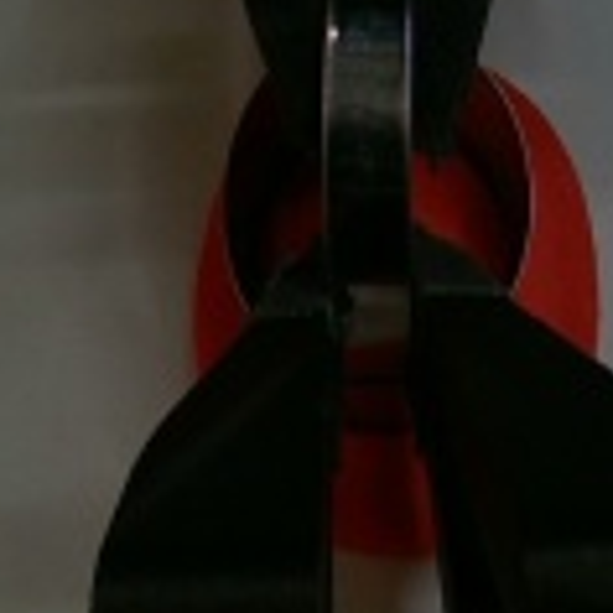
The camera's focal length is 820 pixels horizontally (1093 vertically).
Which is more close to camera, the spot at pixel [174, 584] or the spot at pixel [376, 340]? -> spot at pixel [174, 584]
What's the camera depth reading for the spot at pixel [579, 579]? Answer in mm. No need to be exact. Just the number. -> 72
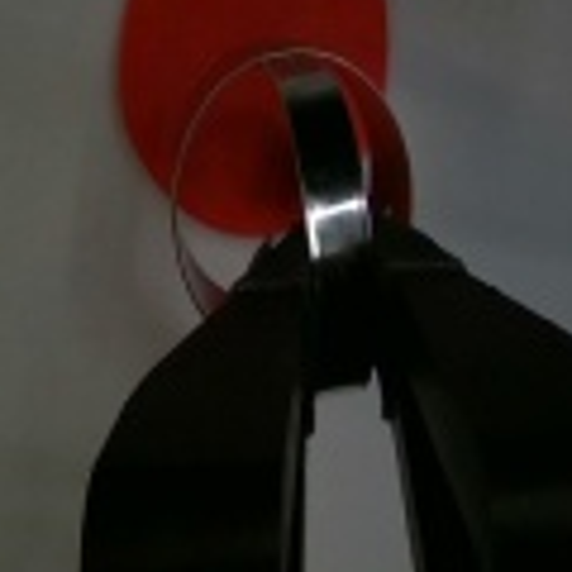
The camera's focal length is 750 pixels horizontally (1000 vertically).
What's the camera depth reading for the spot at pixel [11, 83]? Answer in mm. No need to be exact. Just the number. -> 251
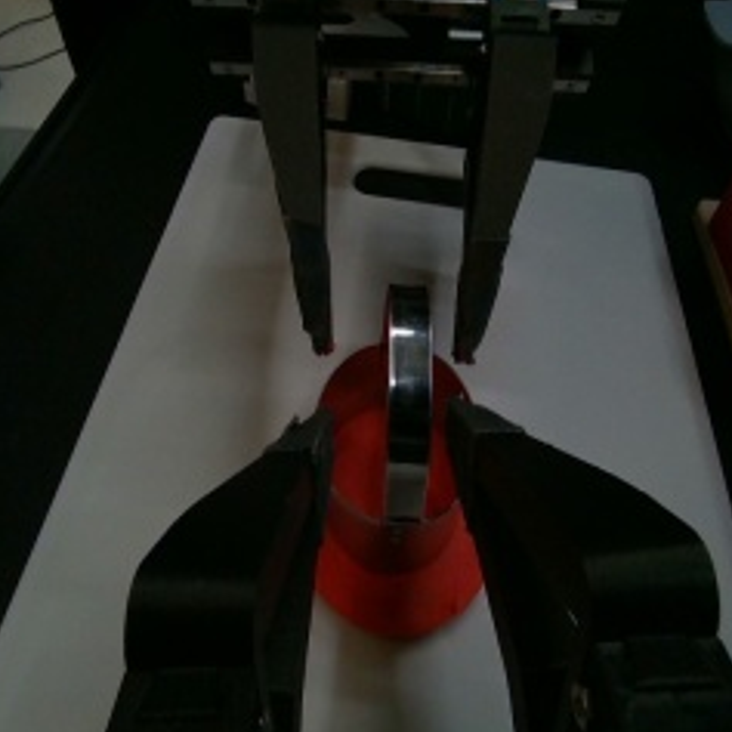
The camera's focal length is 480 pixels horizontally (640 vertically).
What's the camera depth reading for the cutter at [412, 406]? Answer in mm. No need to be exact. Just the number. -> 144
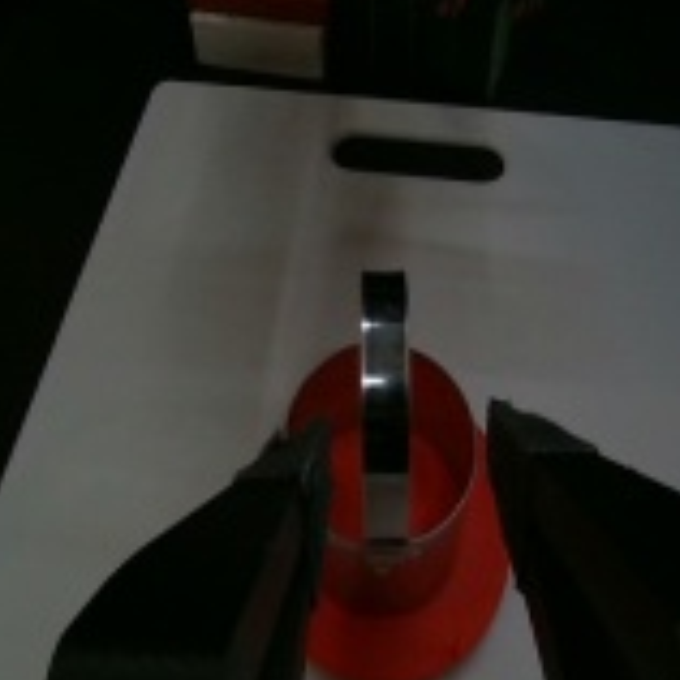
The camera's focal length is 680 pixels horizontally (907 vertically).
What's the camera depth reading for the spot at pixel [583, 411]? Answer in mm. No need to be exact. Just the number. -> 271
